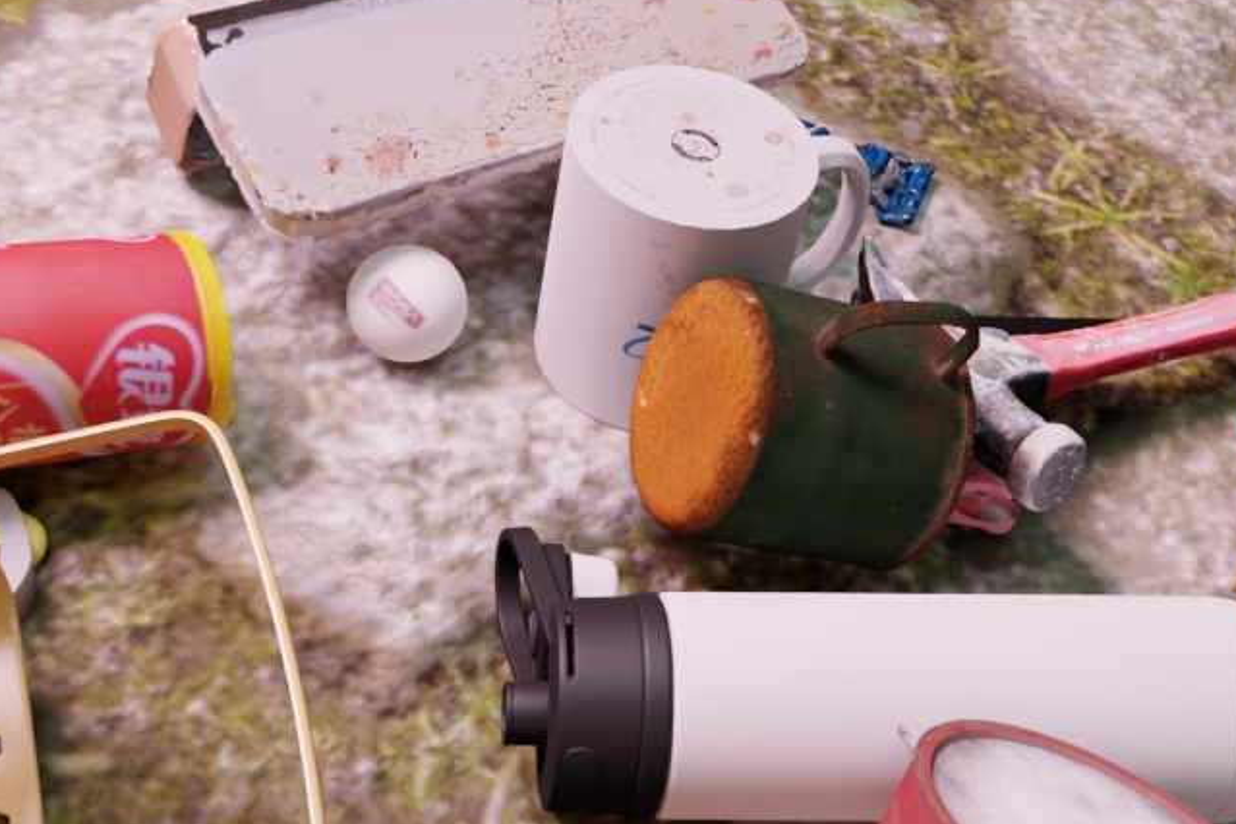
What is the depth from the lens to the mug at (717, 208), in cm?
62.0
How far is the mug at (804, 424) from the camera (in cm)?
55.3
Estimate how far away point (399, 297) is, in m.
0.585
